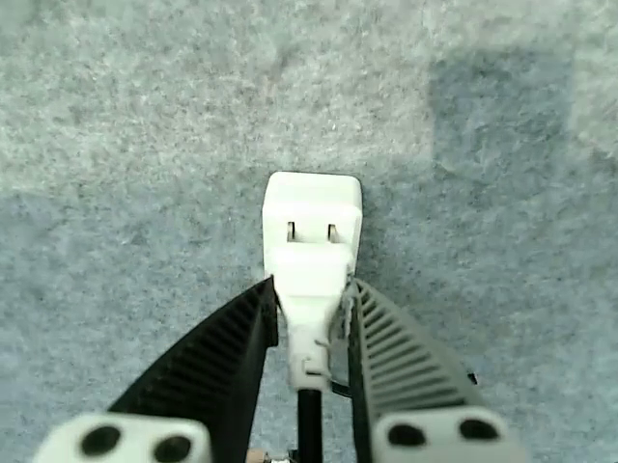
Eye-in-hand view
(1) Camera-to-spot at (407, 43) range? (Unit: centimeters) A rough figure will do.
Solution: 11
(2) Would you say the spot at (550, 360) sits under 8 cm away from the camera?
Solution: no
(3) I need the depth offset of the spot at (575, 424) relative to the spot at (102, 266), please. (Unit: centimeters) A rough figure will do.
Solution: 5
